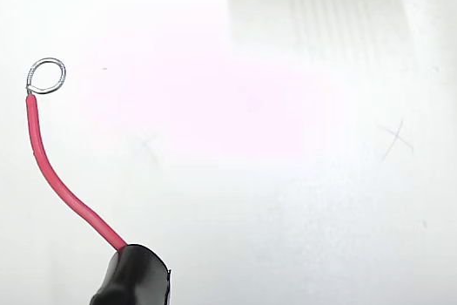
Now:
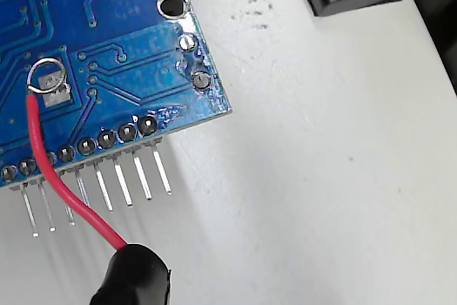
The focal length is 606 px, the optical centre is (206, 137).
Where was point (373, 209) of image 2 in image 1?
out of view
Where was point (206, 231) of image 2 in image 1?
[399, 27]
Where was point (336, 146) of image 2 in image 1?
out of view
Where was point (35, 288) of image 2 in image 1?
[267, 25]
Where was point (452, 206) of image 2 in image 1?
out of view
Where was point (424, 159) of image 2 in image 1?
out of view
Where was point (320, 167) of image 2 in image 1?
out of view
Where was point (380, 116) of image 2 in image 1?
out of view
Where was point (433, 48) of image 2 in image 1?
out of view
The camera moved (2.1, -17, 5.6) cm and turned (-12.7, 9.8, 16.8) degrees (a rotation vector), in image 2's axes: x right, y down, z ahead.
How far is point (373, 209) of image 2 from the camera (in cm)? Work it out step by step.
In image 1: out of view, so can't triangulate
Depth ≈ 22.3 cm
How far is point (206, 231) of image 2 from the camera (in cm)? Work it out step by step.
In image 1: (399, 27)
Lens distortion: too large to triangulate
Depth ≈ 21.7 cm
